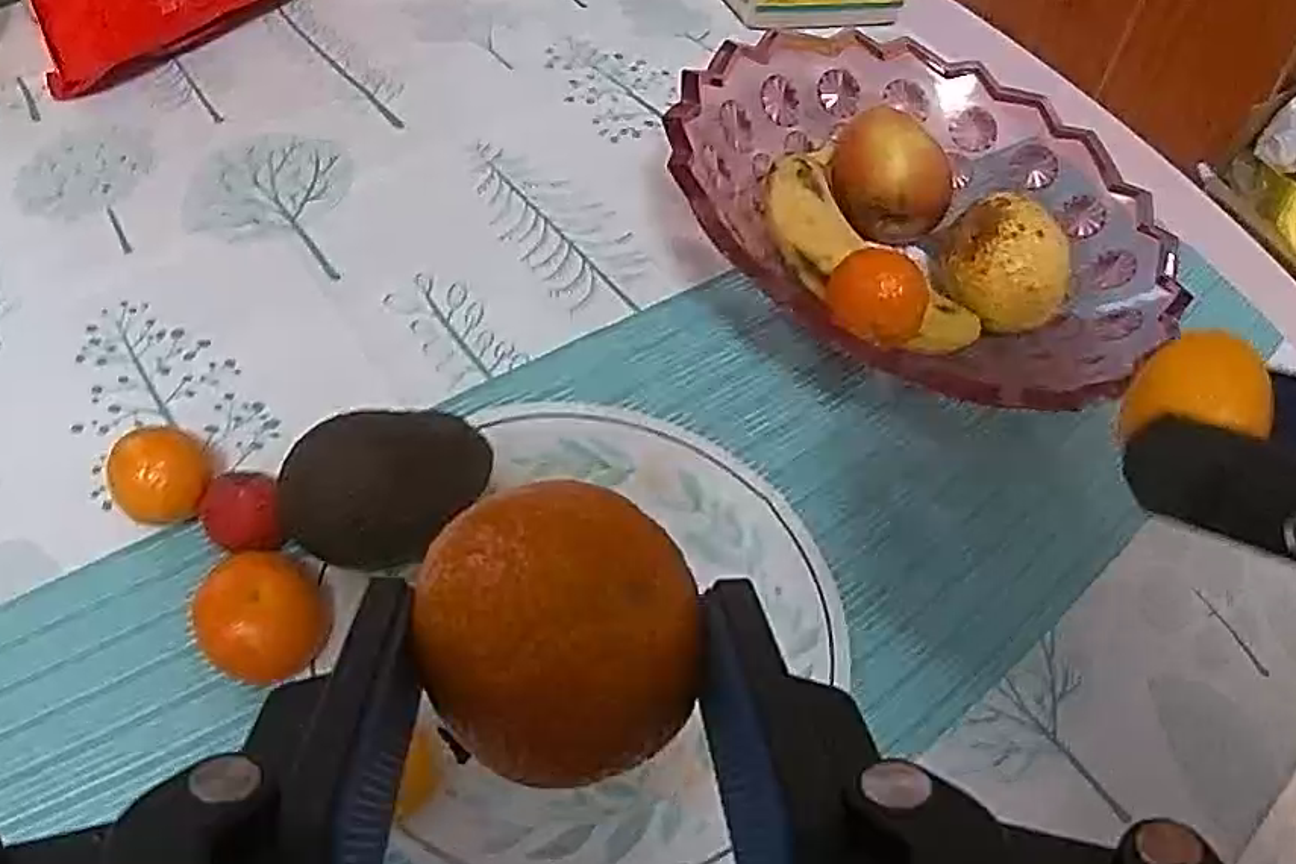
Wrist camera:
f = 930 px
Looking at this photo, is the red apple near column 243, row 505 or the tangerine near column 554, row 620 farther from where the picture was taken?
The red apple
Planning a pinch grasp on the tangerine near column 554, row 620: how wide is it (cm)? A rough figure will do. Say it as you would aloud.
Four centimetres
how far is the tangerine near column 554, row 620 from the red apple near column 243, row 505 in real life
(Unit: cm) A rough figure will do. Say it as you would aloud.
Twenty-four centimetres
